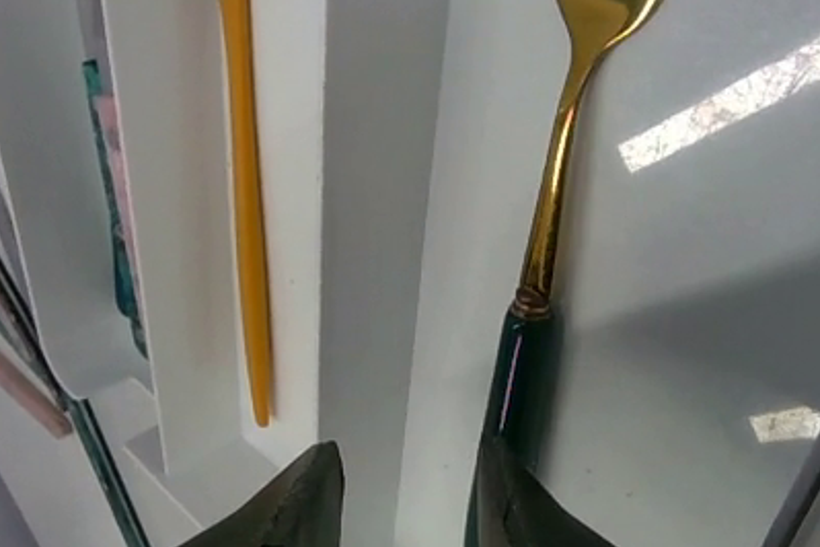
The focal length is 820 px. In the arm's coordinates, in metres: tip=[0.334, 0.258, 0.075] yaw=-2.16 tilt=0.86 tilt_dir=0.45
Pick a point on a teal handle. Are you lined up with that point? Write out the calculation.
Teal handle: pixel (518, 410)
Spot straight below the gripper: (537, 386)
Gap right in the picture: about -0.004 m
Gap up in the picture: about -0.007 m
Picture right, in the arm's axes = (cos(yaw), sin(yaw)) = (cos(-2.16), sin(-2.16)) = (-0.556, -0.831)
Picture up, in the arm's axes = (-sin(yaw), cos(yaw)) = (0.831, -0.556)
Move = gap right * picture right + gap up * picture up = -0.004 * (-0.556, -0.831) + (-0.007) * (0.831, -0.556) = (-0.004, 0.007) m
Goal = tip + move = (0.334, 0.258) + (-0.004, 0.007) = (0.330, 0.265) m
Distance to move = sqrt((-0.004)^2 + 0.007^2) = 0.008 m
Lined up (within 0.02 m)? 0.008 < 0.02, so yes
